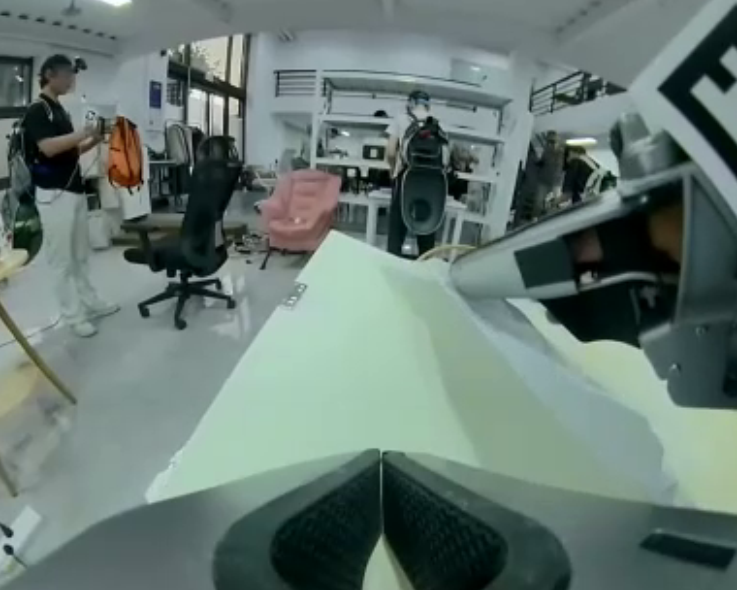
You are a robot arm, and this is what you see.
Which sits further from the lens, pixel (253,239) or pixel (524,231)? Pixel (253,239)
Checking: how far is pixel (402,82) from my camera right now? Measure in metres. 2.38 m
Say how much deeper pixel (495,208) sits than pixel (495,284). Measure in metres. 2.88 m
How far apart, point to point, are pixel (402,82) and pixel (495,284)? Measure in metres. 2.99 m
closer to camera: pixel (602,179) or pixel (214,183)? Pixel (214,183)
